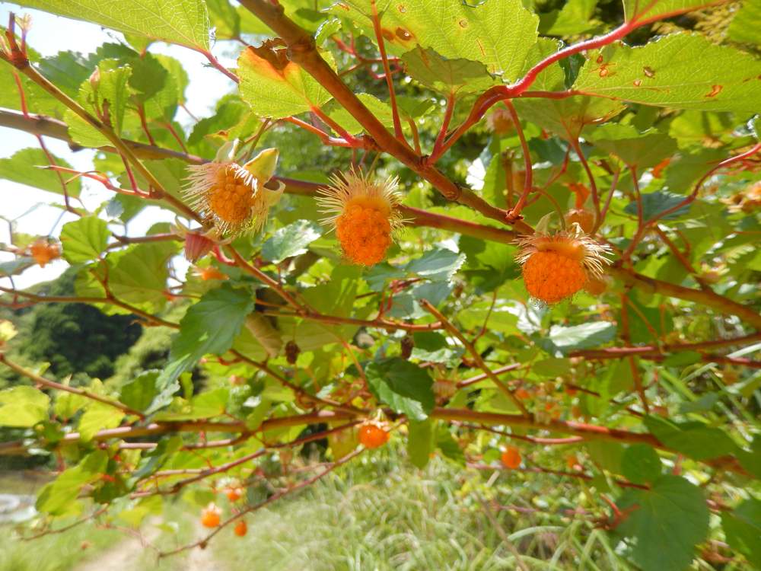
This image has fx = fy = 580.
check: width of the ripe orange raspberry at (x=234, y=191) < 4 centimeters? Answer yes or no. Yes.
the depth at the drooping fruit at (x=362, y=215) in cm? A rough figure will do. 12 centimeters.
If you measured straight from the orange berry at (x=552, y=276) to the drooping fruit at (x=362, y=215) with a ruler, what would you get in cm? A rough figure will do. 4 centimeters.
